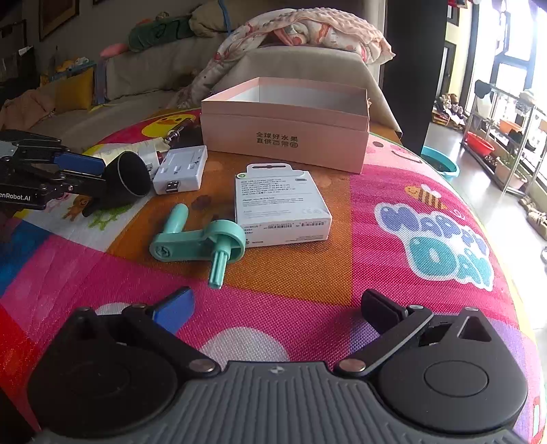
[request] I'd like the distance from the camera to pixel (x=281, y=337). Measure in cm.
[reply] 13.6 centimetres
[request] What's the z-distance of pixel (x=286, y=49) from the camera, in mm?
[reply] 426 millimetres
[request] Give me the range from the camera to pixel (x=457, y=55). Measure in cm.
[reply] 215.9 centimetres
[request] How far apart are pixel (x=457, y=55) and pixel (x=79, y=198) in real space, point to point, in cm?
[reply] 404.1 centimetres
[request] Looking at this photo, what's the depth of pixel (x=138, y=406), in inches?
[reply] 1.5 inches
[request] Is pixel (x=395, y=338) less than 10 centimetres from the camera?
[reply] yes
